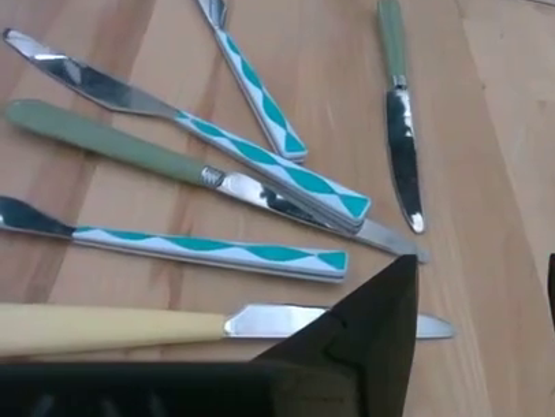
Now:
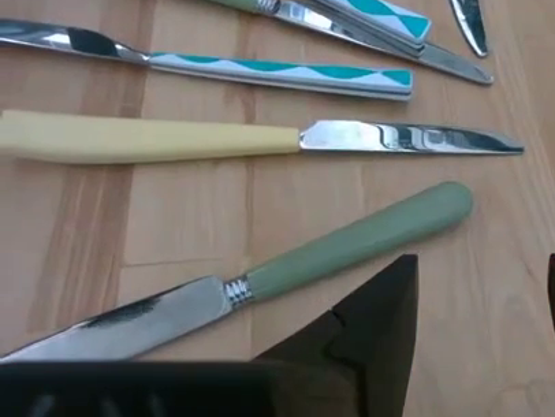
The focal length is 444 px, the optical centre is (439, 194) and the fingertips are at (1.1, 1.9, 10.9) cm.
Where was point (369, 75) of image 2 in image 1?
[304, 258]
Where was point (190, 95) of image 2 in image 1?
[112, 272]
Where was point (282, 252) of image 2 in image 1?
out of view
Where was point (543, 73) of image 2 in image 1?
[476, 251]
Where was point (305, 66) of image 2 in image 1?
[240, 246]
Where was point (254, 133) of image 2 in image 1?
[177, 320]
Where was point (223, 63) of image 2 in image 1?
[154, 240]
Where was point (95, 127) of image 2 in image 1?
[6, 316]
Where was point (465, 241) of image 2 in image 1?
out of view
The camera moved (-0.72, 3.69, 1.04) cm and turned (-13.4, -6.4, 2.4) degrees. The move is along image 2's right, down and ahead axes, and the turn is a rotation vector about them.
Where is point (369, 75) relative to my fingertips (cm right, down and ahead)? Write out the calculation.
Match in image 1: (304, 258)
Lens distortion: small
Without the rotation = (304, 258) rotated by (13.4, 6.4, -2.4) degrees = (358, 158)
Disparity in y = 158 - 75 = 83 px
Pixels from centre = 158 - 194 = -36 px
Depth = (focal length * move down - pixels from centre * move ahead) / disparity = (444 * 3.69 - (-36) * 1.04) / 83 = (1638.36 - (-37.44)) / 83 = 1675.8 / 83 = 20.2 cm
Right of the camera = (x - centre x) * depth / focal length = (369 - 439) * 20.2 / 444 = -3.2 cm
Down from the camera = (y - centre y) * depth / focal length = (75 - 194) * 20.2 / 444 = -5.4 cm
Offset = (right, down, depth) - fingertips = (-3.2, -5.4, 20.2) - (1.1, 1.9, 10.9) = (-4.3, -7.3, 9.3) cm
Would the fingertips close on that exact spot? no
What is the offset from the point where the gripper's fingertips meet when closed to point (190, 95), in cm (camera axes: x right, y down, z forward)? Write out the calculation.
Match in image 1: (112, 272)
Lens distortion: small
Without the rotation = (112, 272) rotated by (13.4, 6.4, -2.4) degrees = (188, 177)
Disparity in y = 177 - 95 = 82 px
Pixels from centre = 177 - 194 = -17 px
Depth = (focal length * move down - pixels from centre * move ahead) / disparity = (444 * 3.69 - (-17) * 1.04) / 82 = (1638.36 - (-17.68)) / 82 = 1656.04 / 82 = 20.2 cm
Right of the camera ≈ -11.5 cm
Down from the camera ≈ -4.6 cm
Offset = (right, down, depth) - fingertips = (-11.5, -4.6, 20.2) - (1.1, 1.9, 10.9) = (-12.6, -6.5, 9.3) cm
Would the fingertips close on that exact spot? no
